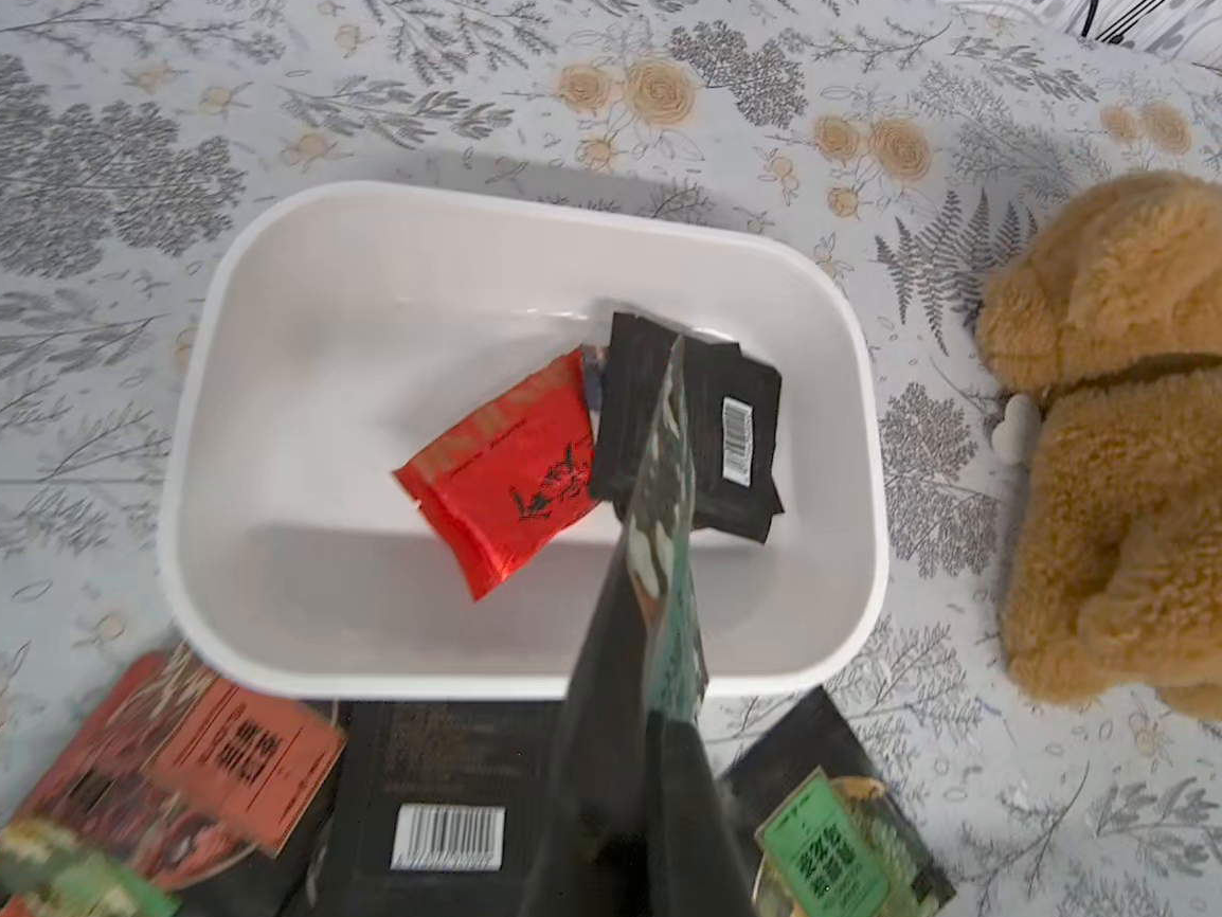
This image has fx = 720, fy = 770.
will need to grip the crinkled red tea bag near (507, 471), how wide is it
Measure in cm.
7.1 centimeters
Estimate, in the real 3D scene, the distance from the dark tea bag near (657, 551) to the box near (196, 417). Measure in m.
0.173 meters
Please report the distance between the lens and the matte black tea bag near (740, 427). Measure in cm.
32.2 centimeters
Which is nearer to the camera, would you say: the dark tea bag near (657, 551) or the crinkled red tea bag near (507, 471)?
The dark tea bag
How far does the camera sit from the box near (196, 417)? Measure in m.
0.222 meters
